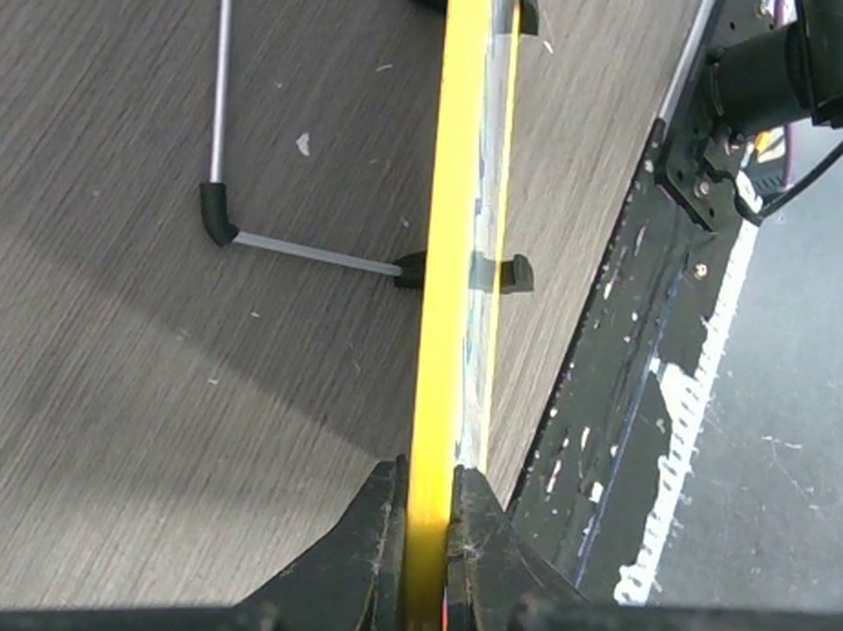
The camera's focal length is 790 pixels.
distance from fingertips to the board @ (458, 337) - 4 centimeters
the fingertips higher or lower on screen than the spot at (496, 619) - higher
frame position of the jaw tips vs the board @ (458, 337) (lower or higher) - lower
